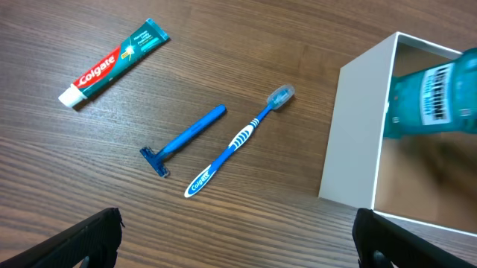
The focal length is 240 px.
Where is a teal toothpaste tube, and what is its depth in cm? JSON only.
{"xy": [150, 36], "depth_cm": 29.6}
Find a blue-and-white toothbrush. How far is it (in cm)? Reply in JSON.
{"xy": [282, 94], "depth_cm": 30.3}
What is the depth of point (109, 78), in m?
0.280
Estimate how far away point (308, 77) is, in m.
0.335
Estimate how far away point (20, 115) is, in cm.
27.1
